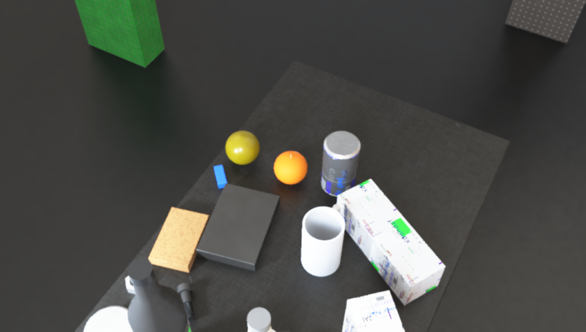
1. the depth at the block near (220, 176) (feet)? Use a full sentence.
Relative to the camera, the block near (220, 176) sits at a depth of 3.9 ft.
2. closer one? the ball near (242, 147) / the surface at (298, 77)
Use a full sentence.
Of the two, the ball near (242, 147) and the surface at (298, 77), the one nearest the camera is the ball near (242, 147).
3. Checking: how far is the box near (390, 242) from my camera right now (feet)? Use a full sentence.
The camera sees the box near (390, 242) at a depth of 3.4 ft.
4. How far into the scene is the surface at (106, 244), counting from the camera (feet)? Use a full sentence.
The surface at (106, 244) has a depth from the camera of 6.6 ft.
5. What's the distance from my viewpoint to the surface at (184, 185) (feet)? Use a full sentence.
The z-distance from the camera to the surface at (184, 185) is 7.1 ft.
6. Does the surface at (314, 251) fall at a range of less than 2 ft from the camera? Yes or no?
No.
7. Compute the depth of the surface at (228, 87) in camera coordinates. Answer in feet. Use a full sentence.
The surface at (228, 87) is at a depth of 8.1 ft.
